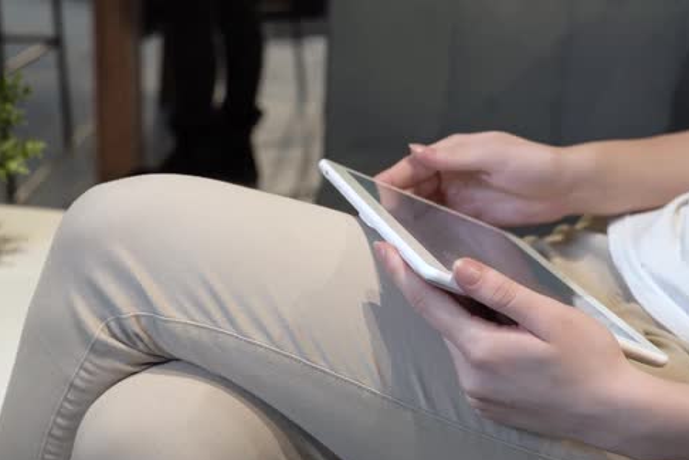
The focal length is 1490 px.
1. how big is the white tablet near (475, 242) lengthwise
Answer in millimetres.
215
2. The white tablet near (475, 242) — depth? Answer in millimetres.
839
